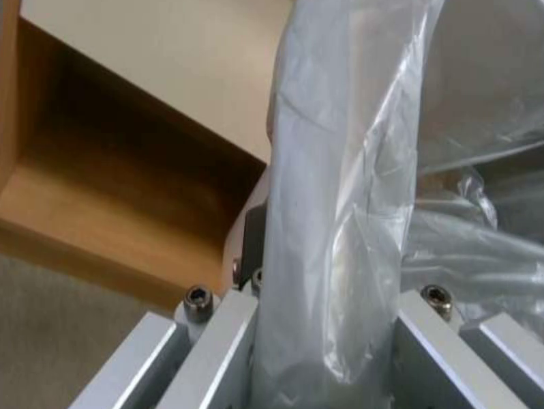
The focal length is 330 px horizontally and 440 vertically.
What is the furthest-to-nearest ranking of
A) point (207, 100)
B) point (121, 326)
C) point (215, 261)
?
point (215, 261) → point (121, 326) → point (207, 100)

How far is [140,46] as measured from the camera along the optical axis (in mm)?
302

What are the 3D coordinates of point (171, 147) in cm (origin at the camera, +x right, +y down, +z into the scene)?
(-19.8, -8.4, 64.5)

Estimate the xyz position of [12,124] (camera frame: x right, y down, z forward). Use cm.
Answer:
(-28.6, -6.6, 35.3)

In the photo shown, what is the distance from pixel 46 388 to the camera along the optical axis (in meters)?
0.39

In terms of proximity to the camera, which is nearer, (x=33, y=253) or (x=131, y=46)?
(x=131, y=46)

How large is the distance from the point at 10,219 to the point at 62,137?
139mm

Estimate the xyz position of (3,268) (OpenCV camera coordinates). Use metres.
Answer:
(-0.352, 0.063, 0.424)

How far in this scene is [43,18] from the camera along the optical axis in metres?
0.28

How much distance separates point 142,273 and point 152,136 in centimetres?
23.7

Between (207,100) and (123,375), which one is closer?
(123,375)

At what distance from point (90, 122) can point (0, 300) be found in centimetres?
24.4

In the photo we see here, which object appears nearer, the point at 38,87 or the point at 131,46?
the point at 131,46

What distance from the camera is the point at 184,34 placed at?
30.0 centimetres

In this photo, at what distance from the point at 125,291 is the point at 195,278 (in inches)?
4.16

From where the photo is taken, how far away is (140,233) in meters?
0.50

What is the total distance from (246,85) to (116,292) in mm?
331

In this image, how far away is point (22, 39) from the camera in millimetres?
302

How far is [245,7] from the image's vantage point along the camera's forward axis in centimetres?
29.4

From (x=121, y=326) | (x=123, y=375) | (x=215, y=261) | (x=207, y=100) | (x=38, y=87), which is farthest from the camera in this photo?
(x=215, y=261)

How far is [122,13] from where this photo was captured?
28.4cm

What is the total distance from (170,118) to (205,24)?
410 mm

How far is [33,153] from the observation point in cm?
45.3
